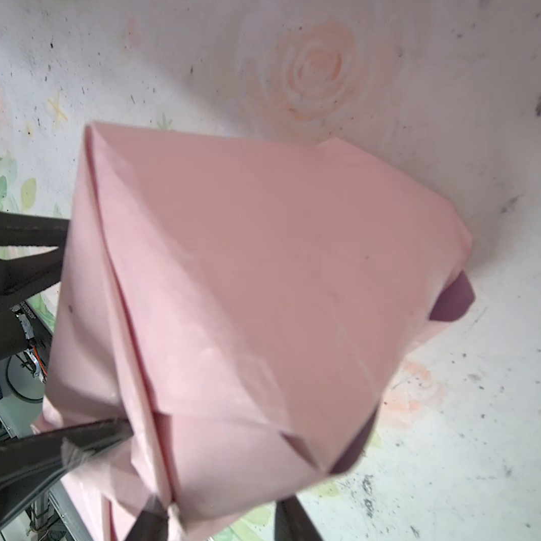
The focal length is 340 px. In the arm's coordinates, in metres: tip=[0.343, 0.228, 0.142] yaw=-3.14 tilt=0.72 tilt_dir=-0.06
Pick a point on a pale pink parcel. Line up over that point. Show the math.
Pale pink parcel: pixel (262, 266)
Spot straight below the gripper: (217, 512)
Gap right in the picture ≈ 0.006 m
Gap up in the picture ≈ 0.065 m
Picture right, in the arm's axes = (cos(yaw), sin(yaw)) = (cos(-3.14), sin(-3.14)) = (-1.000, -0.002)
Picture up, in the arm's axes = (-sin(yaw), cos(yaw)) = (0.002, -1.000)
Move = gap right × picture right + gap up × picture up = 0.006 × (-1.000, -0.002) + 0.065 × (0.002, -1.000) = (-0.006, -0.065) m
New position = tip + move = (0.343, 0.228) + (-0.006, -0.065) = (0.337, 0.163) m
Distance to move = √((-0.006)² + (-0.065)²) = 0.065 m
Lined up before moving (within 0.02 m)? 0.065 ≥ 0.02, so no
